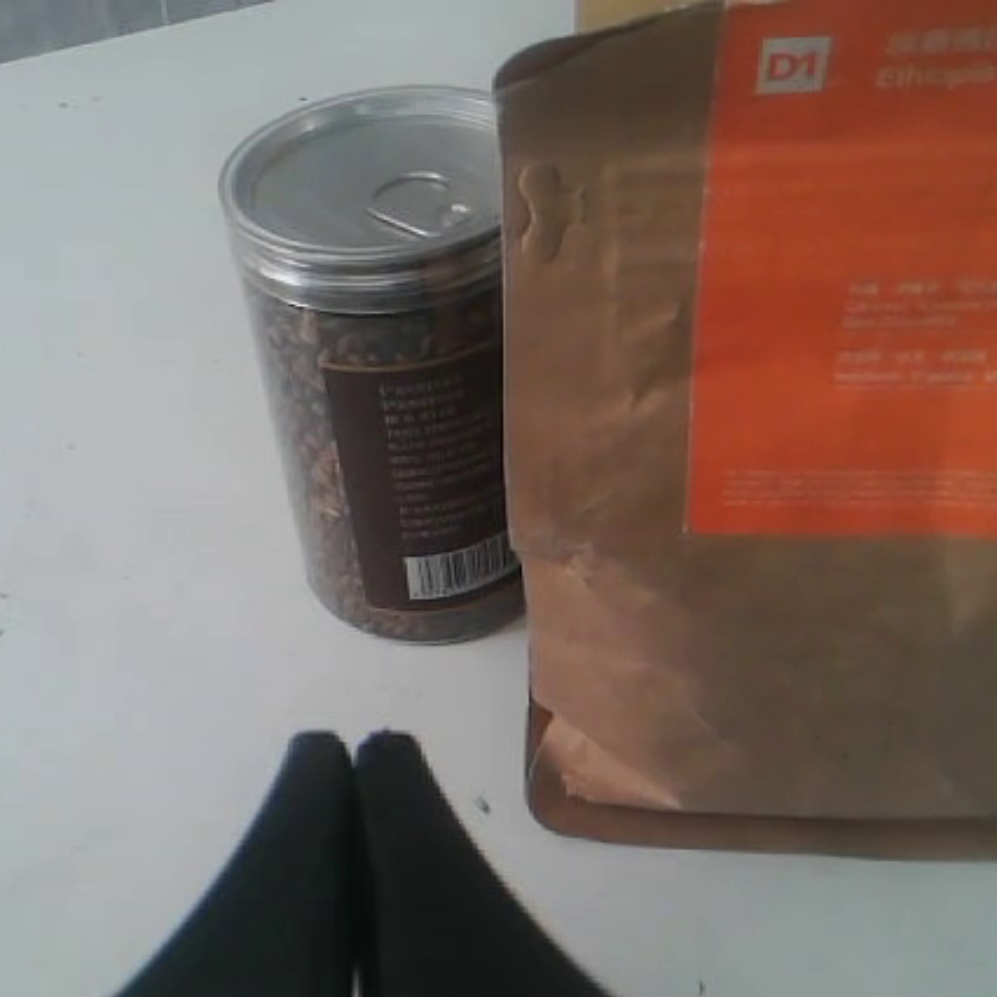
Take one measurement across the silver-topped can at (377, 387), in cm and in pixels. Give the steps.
Real size ≈ 13.8 cm
Edges: (349, 94), (401, 639)
Size in the image = √((401 - 349)² + (639 - 94)²) = 547 px
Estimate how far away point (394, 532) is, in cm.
28.0
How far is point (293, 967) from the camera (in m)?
0.075
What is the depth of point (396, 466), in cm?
26.3
